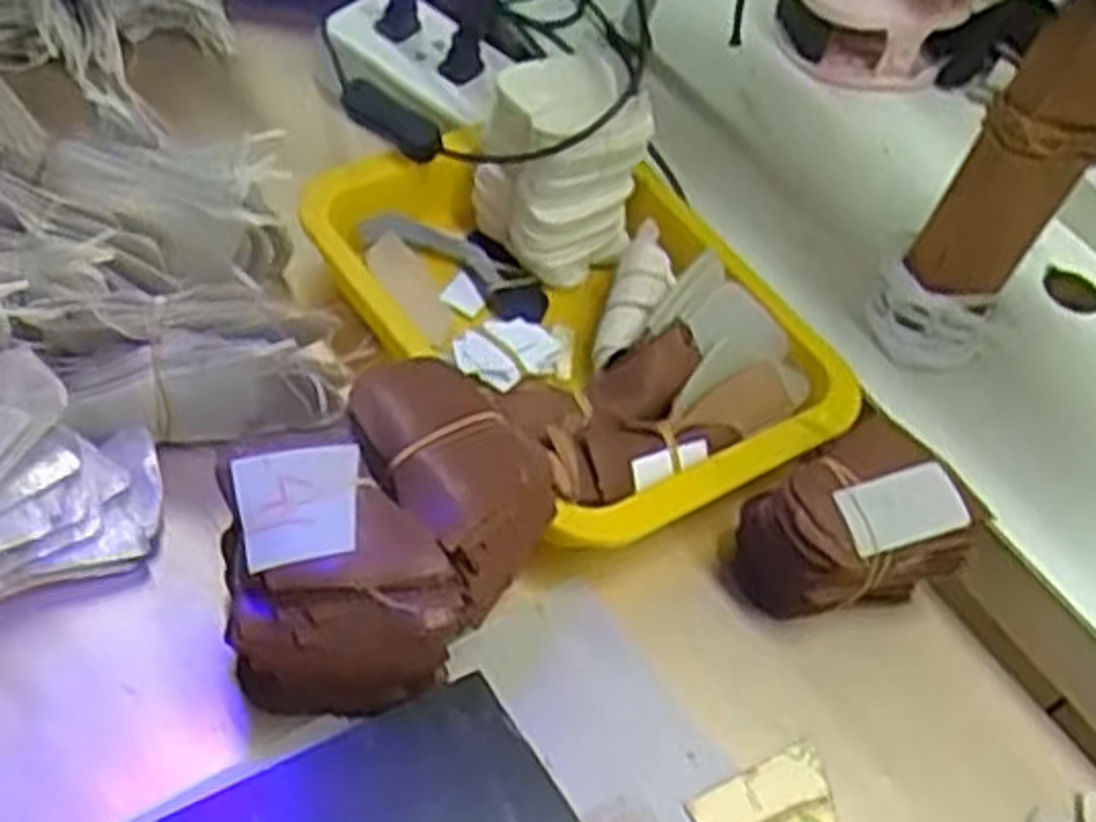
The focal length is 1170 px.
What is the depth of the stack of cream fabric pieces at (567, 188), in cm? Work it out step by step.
Opposite edges: (566, 54), (566, 289)
Physical size ≈ 12.5 cm
Size in pixels = 289 - 54 = 235 px
Distance = focal length × physical size / size in pixels = 1170 × 12.5 / 235 = 62.2 cm
